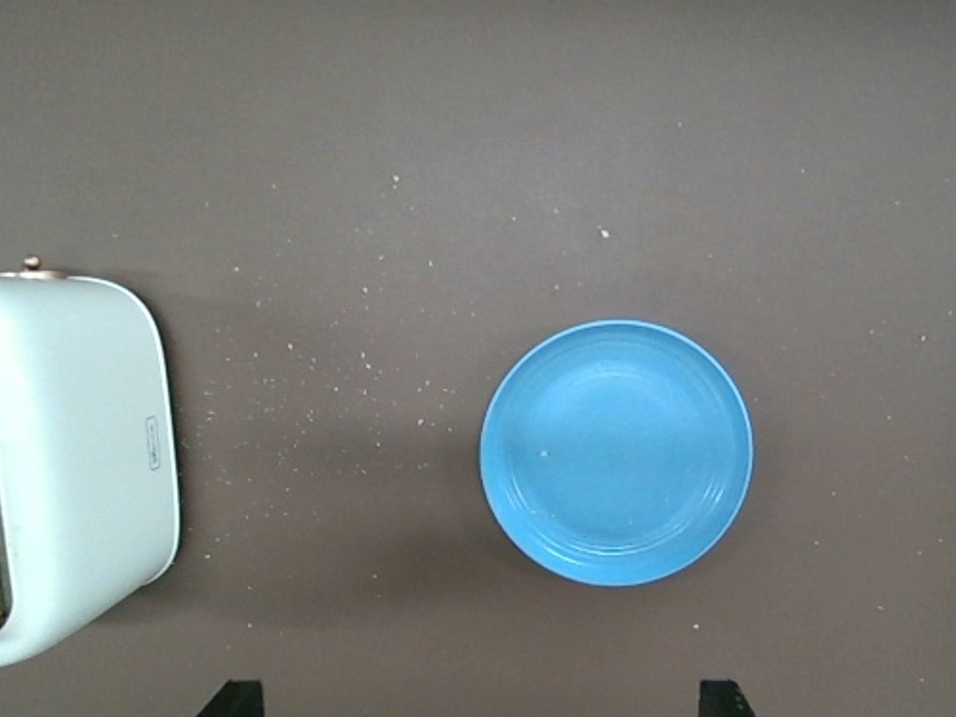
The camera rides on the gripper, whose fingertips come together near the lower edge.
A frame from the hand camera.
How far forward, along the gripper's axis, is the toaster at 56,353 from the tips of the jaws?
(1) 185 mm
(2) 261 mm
(2) 261 mm
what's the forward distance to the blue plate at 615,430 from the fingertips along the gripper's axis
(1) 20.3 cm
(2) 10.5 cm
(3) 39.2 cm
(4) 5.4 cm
(3) 39.2 cm
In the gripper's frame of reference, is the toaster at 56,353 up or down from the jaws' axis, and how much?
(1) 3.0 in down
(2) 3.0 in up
(2) 3.0 in up
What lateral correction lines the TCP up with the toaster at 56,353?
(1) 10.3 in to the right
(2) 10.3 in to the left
(2) 10.3 in to the left
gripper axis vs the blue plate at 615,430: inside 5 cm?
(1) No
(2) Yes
(1) No
